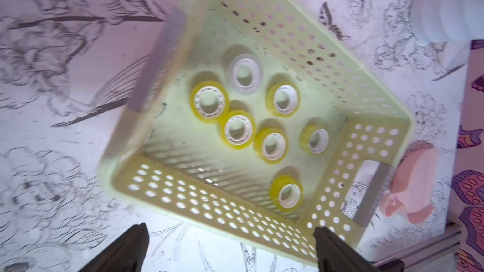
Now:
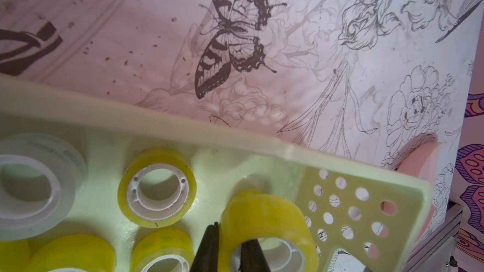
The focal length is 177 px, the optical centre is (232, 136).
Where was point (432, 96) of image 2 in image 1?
[430, 115]
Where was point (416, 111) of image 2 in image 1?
[418, 122]
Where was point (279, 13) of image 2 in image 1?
[346, 40]
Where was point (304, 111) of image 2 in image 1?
hidden
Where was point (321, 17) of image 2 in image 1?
[364, 47]
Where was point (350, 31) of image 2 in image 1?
[379, 58]
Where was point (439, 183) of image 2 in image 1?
[438, 190]
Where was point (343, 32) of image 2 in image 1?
[375, 58]
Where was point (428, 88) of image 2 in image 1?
[427, 108]
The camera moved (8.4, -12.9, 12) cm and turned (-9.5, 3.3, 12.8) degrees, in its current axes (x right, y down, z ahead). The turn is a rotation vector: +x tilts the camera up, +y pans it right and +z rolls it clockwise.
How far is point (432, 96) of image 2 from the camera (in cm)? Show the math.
Match in image 1: (430, 115)
Lens distortion: small
Corrected for the turn = (430, 115) rotated by (9.5, -3.3, -12.8) degrees = (406, 44)
Parallax in y = 44 - 96 = -52 px
Pixels from centre = 44 - 136 = -92 px
Depth = (focal length * move down - pixels from centre * move ahead) / parallax = (177 * (-12.9) - (-92) * 12) / (-52) = (-2283.3 - (-1104)) / (-52) = -1179.3 / (-52) = 22.7 cm
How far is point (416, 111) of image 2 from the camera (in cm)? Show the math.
Match in image 1: (418, 122)
Lens distortion: small
Corrected for the turn = (418, 122) rotated by (9.5, -3.3, -12.8) degrees = (395, 54)
Parallax in y = 54 - 111 = -57 px
Pixels from centre = 54 - 136 = -82 px
Depth = (focal length * move down - pixels from centre * move ahead) / parallax = (177 * (-12.9) - (-82) * 12) / (-57) = (-2283.3 - (-984)) / (-57) = -1299.3 / (-57) = 22.8 cm
